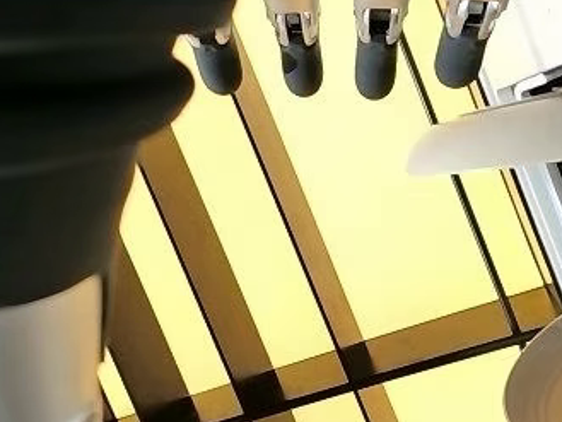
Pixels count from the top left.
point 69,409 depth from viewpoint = 7 cm
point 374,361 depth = 83 cm
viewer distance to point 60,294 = 6 cm
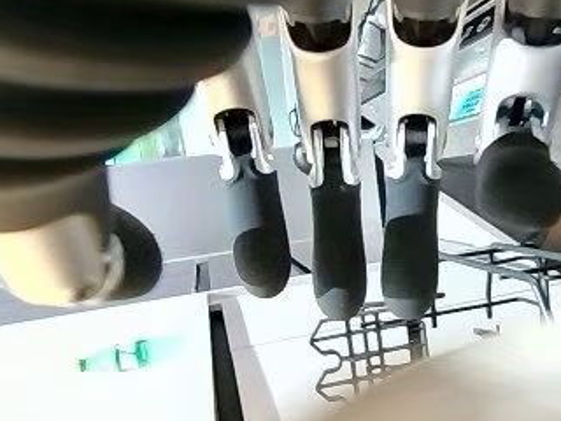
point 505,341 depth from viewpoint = 24 cm
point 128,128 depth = 7 cm
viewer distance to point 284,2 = 8 cm
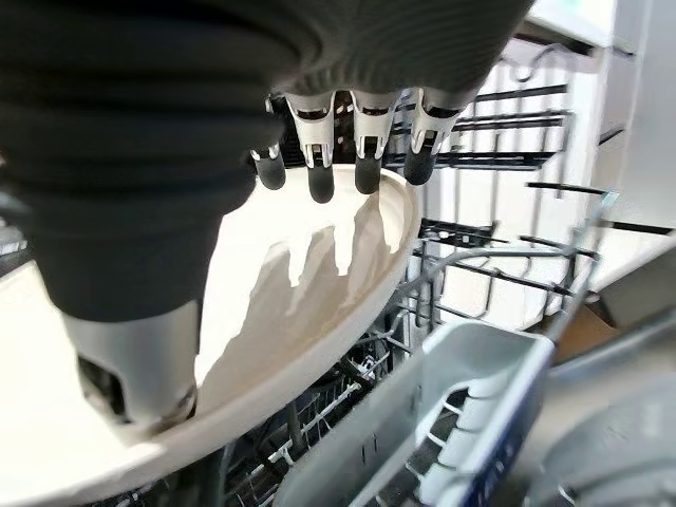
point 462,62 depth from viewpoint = 7 cm
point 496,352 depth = 18 cm
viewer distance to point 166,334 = 6 cm
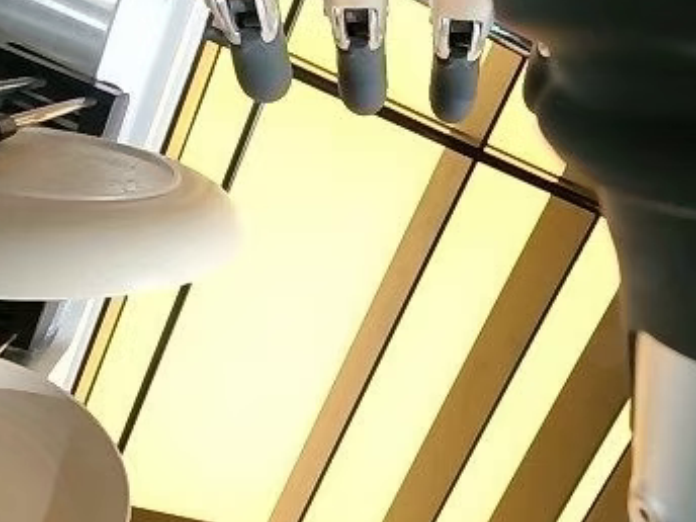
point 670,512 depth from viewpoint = 7 cm
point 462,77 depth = 18 cm
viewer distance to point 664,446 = 7 cm
